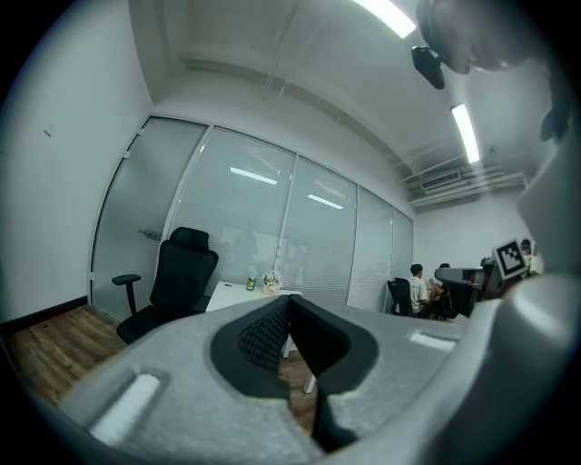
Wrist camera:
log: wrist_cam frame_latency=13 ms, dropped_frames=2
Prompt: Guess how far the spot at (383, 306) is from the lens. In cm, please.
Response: 207 cm or so.

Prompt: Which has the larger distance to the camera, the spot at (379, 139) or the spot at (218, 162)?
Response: My answer is the spot at (379, 139).

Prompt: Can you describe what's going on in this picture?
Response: A wide-angle camera looks out over a grey gripper into a bright office with white walls, frosted glass panels and a wood-look floor. An empty black chair stands by a small white table on the left, while a few people sit in the background on the right. Long ceiling lights shine overhead, and part of someone or something blurry is close to the camera at the upper right.

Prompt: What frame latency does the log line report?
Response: The log line reports a frame latency of 13 ms.

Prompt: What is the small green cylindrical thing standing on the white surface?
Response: It looks like a green drink can.

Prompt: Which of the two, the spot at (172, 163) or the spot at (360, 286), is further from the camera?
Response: The farther one is the spot at (360, 286).

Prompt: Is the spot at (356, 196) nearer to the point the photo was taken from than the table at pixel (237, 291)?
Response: no

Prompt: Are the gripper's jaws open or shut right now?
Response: Open, with a gap between them.

